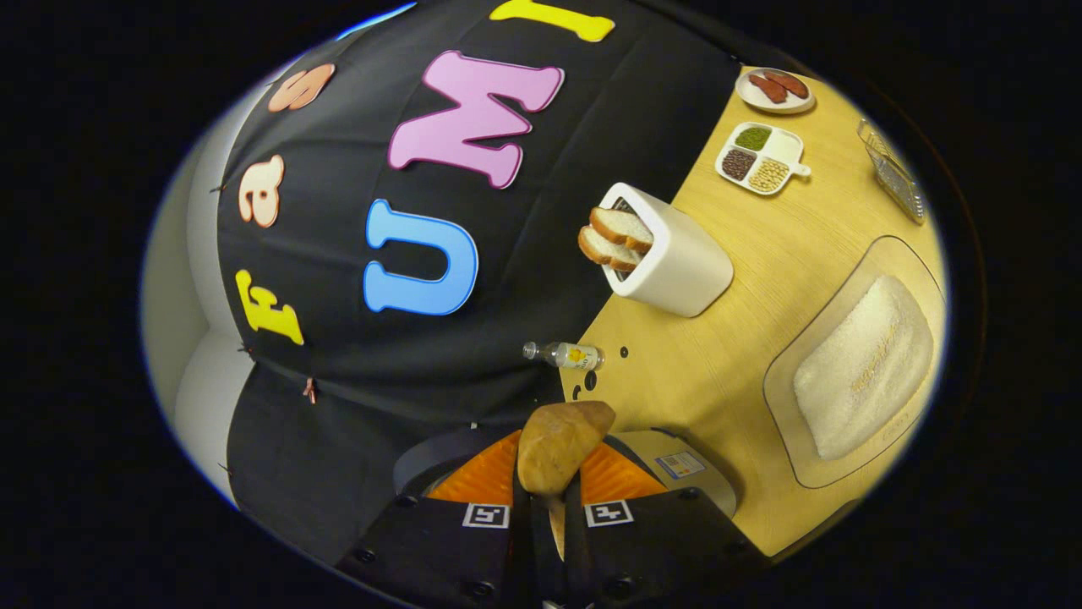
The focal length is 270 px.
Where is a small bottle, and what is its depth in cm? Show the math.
Location: (561, 353)
Endpoints: (522, 349), (603, 360)
Apparent size = √((603 − 522)² + (360 − 349)²) = 82 px
True size ≈ 20.0 cm
Depth = focal length × true size ÷ apparent size = 270 × 20.0 ÷ 82 = 65.9 cm
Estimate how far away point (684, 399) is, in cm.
40.9
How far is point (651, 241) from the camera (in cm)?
32.2
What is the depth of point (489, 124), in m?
0.41
